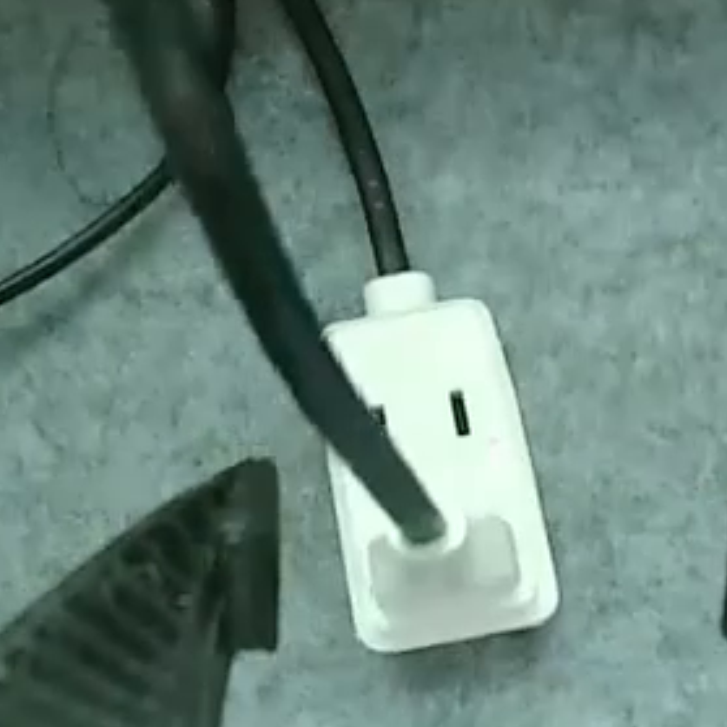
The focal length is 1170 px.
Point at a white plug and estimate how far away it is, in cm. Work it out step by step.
Position in the image: (426, 363)
Edge pixels: (396, 274), (462, 638)
Apparent span = √((462 - 396)² + (638 - 274)²) = 370 px
Real span ≈ 5.5 cm
Distance = focal length × real span / apparent span = 1170 × 5.5 / 370 = 17.4 cm
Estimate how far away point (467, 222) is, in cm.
21.2
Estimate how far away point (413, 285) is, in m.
0.185
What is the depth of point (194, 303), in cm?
21.3
